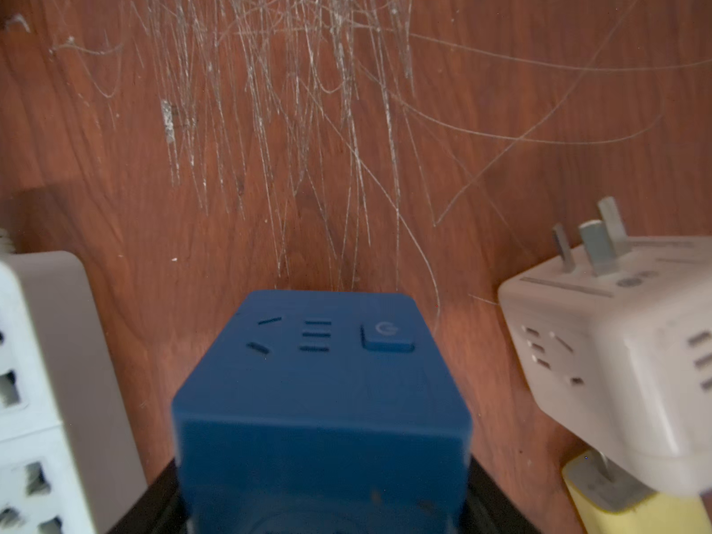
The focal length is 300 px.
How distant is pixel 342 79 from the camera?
0.405 ft

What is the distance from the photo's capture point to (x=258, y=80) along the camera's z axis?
118 millimetres

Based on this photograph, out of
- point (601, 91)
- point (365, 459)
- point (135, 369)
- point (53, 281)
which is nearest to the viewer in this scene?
point (365, 459)

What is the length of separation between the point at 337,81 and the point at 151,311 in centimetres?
11.8

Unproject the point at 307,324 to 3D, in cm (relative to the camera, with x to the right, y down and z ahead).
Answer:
(-1.4, 1.5, 8.5)

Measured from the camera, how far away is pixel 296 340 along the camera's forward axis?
0.08 meters

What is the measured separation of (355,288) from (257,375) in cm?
7.2

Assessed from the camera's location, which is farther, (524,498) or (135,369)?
(524,498)

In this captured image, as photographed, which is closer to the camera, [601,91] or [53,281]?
[53,281]

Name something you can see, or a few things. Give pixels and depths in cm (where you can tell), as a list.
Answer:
- blue plug (323, 417)
- white cube adapter (650, 361): 9.0 cm
- yellow block (632, 514): 13.1 cm

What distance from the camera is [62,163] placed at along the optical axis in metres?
0.11

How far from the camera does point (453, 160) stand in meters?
0.13

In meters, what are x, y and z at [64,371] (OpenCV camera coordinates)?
(-0.101, 0.034, 0.094)

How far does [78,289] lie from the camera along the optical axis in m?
0.11

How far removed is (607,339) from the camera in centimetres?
9.3

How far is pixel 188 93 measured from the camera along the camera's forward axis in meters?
0.11

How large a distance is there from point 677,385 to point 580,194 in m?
0.08

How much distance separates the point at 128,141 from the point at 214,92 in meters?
0.04
